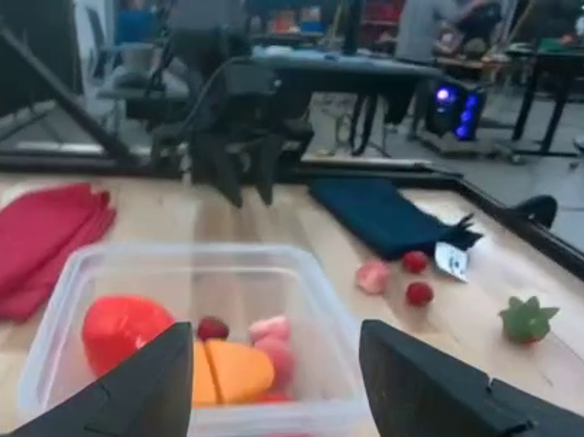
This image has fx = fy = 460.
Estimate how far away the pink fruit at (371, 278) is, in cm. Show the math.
Physical size ≈ 3.2 cm
Edges: (366, 293), (378, 261)
Size in the image = √((378 − 366)² + (293 − 261)²) = 34 px
Distance = focal length × physical size / size in the image = 460 × 3.2 / 34 = 43.3 cm
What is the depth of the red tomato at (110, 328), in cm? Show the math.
Physical size ≈ 4.8 cm
Edges: (85, 348), (150, 300)
Size in the image = √((150 − 85)² + (348 − 300)²) = 81 px
Distance = focal length × physical size / size in the image = 460 × 4.8 / 81 = 27.3 cm
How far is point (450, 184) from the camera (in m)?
0.716
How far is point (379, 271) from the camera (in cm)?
42.2
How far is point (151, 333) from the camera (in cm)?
27.7
